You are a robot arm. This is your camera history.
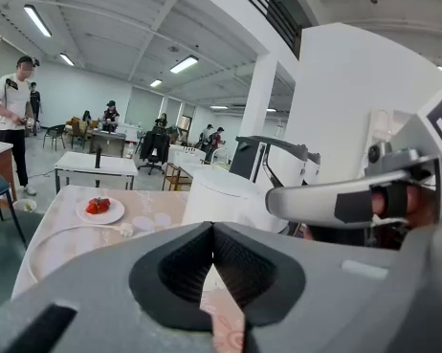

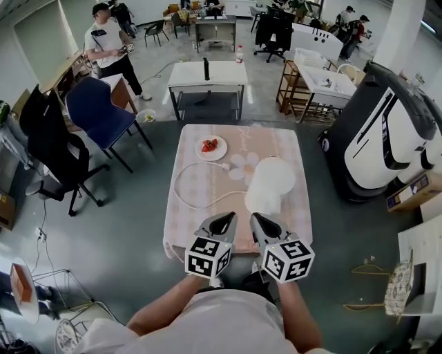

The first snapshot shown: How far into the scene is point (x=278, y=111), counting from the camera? 4.6 meters
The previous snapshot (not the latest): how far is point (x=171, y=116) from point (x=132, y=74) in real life 2.0 meters
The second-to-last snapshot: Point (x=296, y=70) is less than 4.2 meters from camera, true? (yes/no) yes
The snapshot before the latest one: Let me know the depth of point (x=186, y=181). 2.0 meters
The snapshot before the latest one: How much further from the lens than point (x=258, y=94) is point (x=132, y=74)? 1.6 meters
